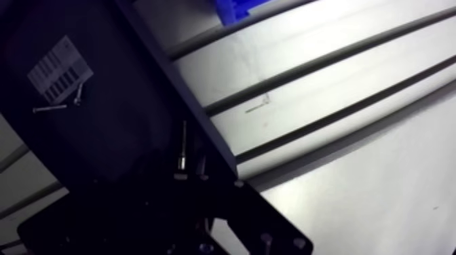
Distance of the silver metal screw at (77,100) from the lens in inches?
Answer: About 6.4 in.
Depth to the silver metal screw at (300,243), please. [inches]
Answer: About 3.6 in.
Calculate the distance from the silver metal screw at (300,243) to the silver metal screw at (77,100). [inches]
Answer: About 6.5 in.
